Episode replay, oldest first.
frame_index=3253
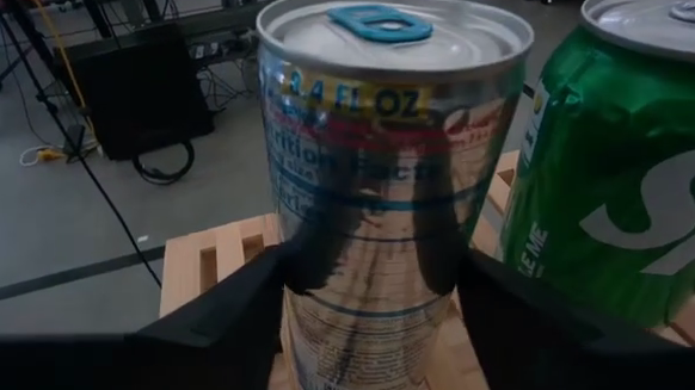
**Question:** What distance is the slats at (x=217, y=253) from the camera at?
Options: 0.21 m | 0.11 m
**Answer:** 0.21 m

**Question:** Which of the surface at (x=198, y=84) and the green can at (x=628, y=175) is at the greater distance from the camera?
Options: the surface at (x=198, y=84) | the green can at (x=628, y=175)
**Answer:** the surface at (x=198, y=84)

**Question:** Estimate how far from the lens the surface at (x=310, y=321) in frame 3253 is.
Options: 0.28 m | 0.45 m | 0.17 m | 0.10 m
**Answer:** 0.10 m

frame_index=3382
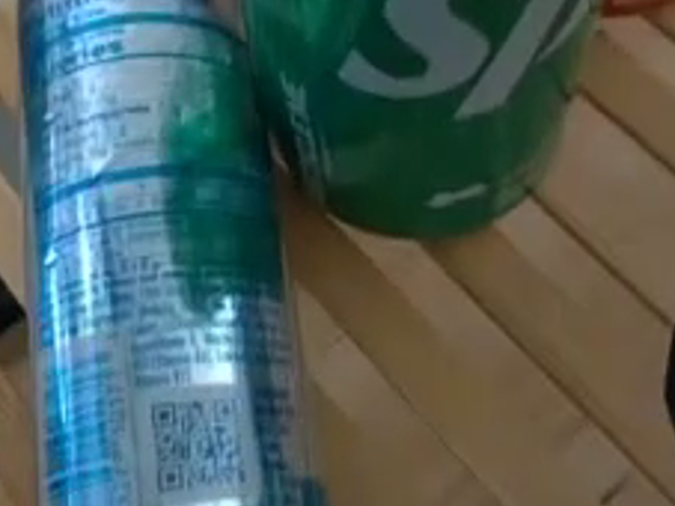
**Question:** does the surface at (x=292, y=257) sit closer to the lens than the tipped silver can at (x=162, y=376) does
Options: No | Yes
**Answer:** No

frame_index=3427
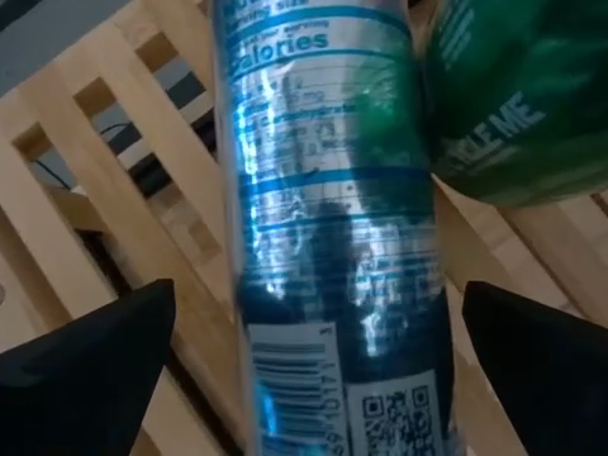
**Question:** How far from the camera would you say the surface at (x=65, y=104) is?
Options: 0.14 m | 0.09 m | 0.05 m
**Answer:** 0.14 m

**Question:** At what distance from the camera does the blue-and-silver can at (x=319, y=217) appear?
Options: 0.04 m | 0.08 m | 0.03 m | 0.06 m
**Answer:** 0.08 m

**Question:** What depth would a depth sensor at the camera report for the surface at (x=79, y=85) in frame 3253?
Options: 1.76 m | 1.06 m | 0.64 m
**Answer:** 1.76 m

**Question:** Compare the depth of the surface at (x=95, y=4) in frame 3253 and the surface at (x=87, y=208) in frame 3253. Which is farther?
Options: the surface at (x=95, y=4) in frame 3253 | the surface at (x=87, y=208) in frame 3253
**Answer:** the surface at (x=95, y=4) in frame 3253

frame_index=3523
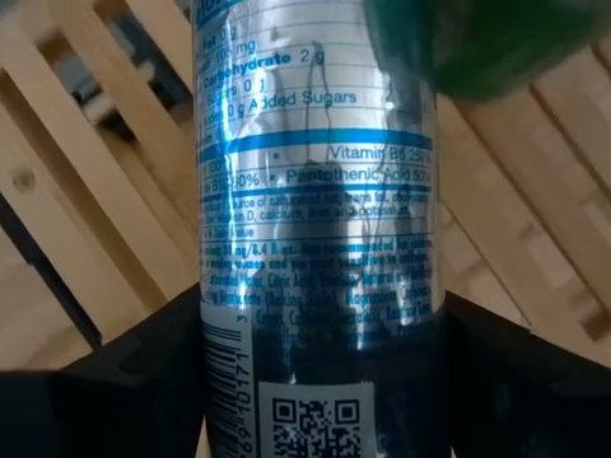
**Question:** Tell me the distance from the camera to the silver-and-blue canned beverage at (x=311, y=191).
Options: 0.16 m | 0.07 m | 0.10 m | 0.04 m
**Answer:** 0.07 m

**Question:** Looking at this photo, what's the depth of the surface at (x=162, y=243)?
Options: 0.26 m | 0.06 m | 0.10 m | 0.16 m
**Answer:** 0.16 m

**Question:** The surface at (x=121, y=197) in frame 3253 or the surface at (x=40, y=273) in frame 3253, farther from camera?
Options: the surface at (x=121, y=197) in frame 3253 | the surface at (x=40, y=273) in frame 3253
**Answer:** the surface at (x=121, y=197) in frame 3253

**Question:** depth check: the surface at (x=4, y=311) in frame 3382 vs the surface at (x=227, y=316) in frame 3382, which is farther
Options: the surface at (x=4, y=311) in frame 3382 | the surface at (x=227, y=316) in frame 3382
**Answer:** the surface at (x=4, y=311) in frame 3382

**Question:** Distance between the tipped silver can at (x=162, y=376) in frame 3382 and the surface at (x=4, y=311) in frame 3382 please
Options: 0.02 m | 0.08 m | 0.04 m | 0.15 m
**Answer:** 0.08 m

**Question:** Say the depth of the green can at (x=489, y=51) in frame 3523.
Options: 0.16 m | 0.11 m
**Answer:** 0.11 m

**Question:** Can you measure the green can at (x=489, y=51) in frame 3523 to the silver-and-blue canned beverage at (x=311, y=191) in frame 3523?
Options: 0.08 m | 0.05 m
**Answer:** 0.08 m

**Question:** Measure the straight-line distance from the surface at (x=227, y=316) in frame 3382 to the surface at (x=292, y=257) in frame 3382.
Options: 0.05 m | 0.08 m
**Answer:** 0.05 m

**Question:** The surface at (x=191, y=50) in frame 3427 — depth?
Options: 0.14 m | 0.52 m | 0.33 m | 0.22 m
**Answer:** 0.14 m

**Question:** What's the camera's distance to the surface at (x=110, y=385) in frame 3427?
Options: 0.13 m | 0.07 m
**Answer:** 0.07 m

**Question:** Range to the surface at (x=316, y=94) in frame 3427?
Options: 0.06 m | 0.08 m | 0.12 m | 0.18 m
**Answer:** 0.08 m

